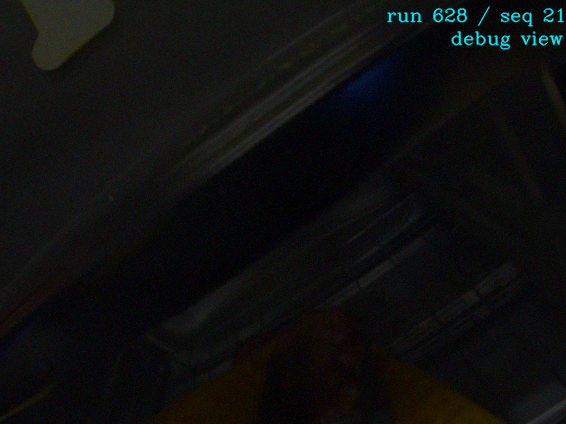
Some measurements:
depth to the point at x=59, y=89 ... 400 mm
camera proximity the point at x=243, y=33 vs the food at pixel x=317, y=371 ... The food at pixel x=317, y=371
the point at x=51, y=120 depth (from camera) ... 408 mm
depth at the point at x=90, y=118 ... 413 mm
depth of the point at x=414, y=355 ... 200 mm
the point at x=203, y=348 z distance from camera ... 313 mm
